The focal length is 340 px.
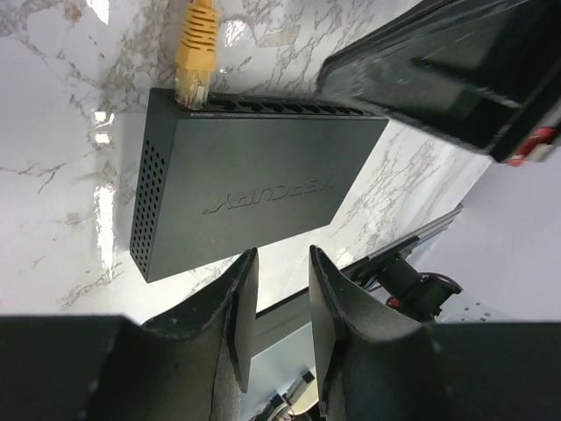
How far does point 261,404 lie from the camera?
81.1 cm

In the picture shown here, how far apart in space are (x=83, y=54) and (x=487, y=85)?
15.2 cm

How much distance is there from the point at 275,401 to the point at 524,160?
2.859 ft

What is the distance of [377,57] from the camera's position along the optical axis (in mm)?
124

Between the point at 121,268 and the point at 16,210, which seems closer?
the point at 16,210

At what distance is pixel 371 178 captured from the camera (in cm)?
35.0

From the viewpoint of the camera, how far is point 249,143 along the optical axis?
164 millimetres

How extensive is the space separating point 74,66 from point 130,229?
0.09 meters

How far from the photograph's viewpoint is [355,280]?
0.56 metres

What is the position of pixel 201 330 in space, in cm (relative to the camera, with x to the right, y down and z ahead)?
(-1.6, 2.2, 6.4)

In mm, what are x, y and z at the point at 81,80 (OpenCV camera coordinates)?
(-75, -48, 124)

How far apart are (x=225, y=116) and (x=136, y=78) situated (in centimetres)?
3.8

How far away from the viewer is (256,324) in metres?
0.41

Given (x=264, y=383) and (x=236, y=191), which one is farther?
(x=264, y=383)

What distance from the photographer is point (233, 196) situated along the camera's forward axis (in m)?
0.18

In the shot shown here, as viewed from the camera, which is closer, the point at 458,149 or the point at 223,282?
the point at 223,282

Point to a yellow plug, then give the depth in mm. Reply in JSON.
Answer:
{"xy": [195, 74], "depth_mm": 133}

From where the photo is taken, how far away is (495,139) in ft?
0.48

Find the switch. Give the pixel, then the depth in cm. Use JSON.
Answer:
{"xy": [246, 184], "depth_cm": 18.4}
